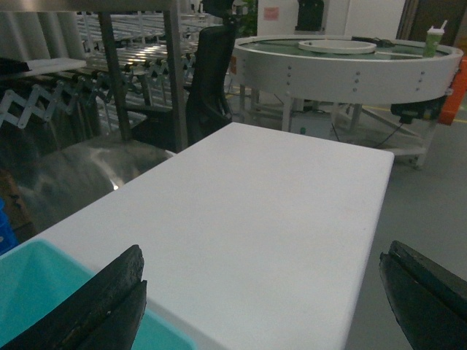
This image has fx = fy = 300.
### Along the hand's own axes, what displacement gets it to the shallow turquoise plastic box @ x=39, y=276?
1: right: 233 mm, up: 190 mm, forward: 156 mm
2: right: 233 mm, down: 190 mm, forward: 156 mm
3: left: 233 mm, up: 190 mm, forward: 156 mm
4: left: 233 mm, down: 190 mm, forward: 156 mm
4

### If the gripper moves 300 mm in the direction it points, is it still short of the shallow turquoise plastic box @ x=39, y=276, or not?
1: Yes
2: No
2

